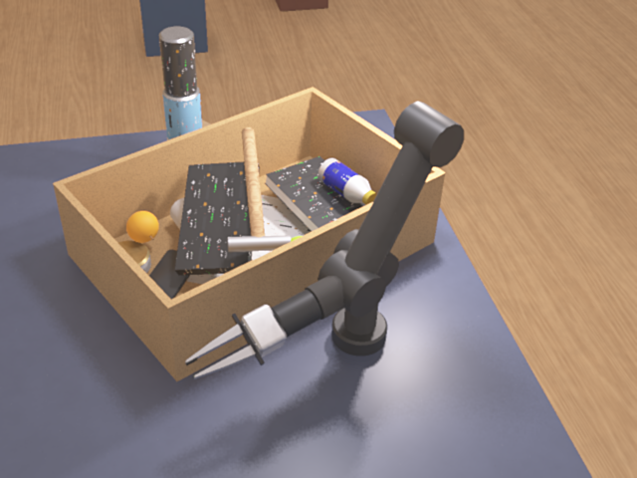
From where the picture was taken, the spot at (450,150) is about 124 centimetres away.
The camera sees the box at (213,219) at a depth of 152 centimetres.
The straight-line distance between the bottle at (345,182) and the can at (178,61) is 40 centimetres.
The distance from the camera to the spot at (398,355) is 141 centimetres.
